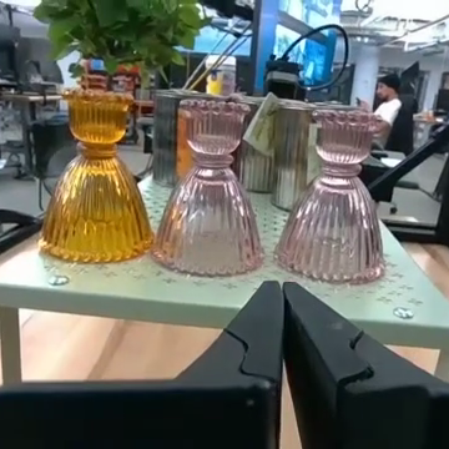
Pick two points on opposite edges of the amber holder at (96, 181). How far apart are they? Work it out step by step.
Actual size: about 9.9 cm
Opposite edges: (92, 262), (119, 93)
Apparent size = sqrt((119 - 92)^2 + (262 - 93)^2) = 171 px
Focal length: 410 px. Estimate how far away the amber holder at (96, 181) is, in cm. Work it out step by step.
Depth = focal length * actual size / apparent size = 410 * 9.9 / 171 = 23.7 cm
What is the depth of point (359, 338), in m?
0.073
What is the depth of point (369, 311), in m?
0.207
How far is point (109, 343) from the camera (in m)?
0.394
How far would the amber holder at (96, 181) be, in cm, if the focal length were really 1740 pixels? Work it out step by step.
Depth = focal length * actual size / apparent size = 1740 * 9.9 / 171 = 100.7 cm
